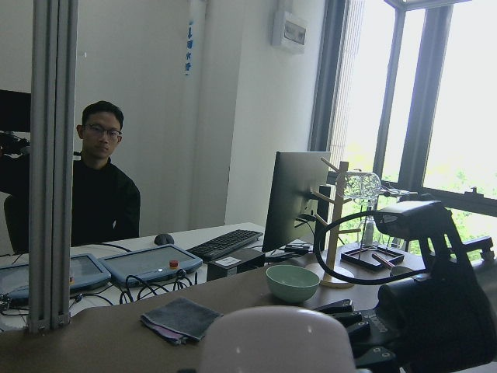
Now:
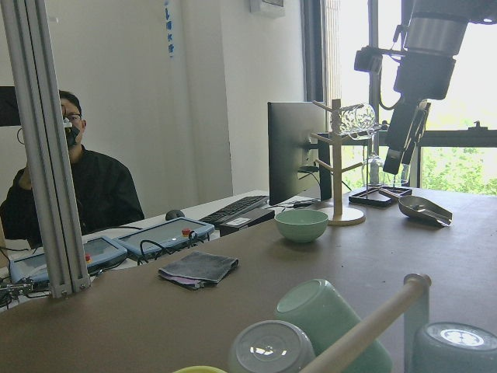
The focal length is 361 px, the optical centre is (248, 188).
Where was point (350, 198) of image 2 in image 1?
[342, 255]
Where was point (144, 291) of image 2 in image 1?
[123, 338]
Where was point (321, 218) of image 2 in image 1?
[312, 281]
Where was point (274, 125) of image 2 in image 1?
[279, 174]
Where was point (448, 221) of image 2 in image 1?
hidden
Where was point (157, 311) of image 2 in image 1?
[134, 366]
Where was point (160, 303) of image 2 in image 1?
[138, 356]
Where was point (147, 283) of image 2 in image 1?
[128, 328]
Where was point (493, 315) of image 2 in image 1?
out of view
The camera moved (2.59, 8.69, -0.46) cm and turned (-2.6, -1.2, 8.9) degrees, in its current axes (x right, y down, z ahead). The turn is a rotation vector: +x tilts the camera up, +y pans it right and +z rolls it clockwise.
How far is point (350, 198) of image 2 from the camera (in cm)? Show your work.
Same point in image 1: (342, 255)
Lens distortion: small
Without the rotation = (342, 255) rotated by (2.6, 1.2, -8.9) degrees = (357, 223)
Shift in y = 223 - 198 = 25 px
Pixels from centre = 223 - 188 = 35 px
Depth = (focal length · move down - pixels from centre · move ahead) / shift = (361 · 8.69 - 35 · (-0.46)) / 25 = (3137.09 - (-16.1)) / 25 = 3153.19 / 25 = 126.1 cm
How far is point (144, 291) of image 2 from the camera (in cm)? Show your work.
Same point in image 1: (123, 338)
Lens distortion: small
Without the rotation = (123, 338) rotated by (2.6, 1.2, -8.9) degrees = (156, 335)
Shift in y = 335 - 291 = 44 px
Pixels from centre = 335 - 188 = 147 px
Depth = (focal length · move down - pixels from centre · move ahead) / shift = (361 · 8.69 - 147 · (-0.46)) / 44 = (3137.09 - (-67.62)) / 44 = 3204.71 / 44 = 72.8 cm
